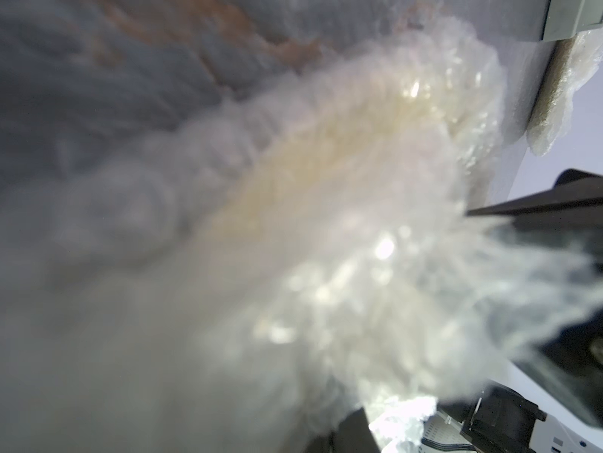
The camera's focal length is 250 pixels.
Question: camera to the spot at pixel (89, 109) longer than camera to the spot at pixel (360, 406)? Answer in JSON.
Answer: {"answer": false}

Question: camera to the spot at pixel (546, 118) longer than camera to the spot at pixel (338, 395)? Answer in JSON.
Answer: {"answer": true}

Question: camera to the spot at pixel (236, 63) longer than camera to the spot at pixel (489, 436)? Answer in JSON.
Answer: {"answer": false}

